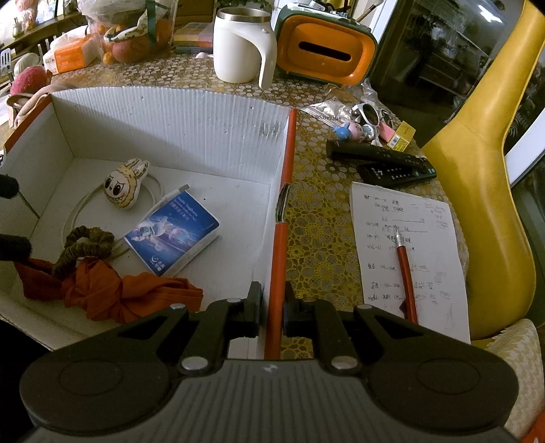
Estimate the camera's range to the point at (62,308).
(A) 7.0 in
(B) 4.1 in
(A)
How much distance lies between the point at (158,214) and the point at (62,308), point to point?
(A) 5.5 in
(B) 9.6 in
(A)
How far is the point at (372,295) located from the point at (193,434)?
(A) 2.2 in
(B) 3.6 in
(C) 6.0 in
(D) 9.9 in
(D)
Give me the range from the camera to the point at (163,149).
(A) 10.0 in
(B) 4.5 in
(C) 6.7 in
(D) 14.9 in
(A)
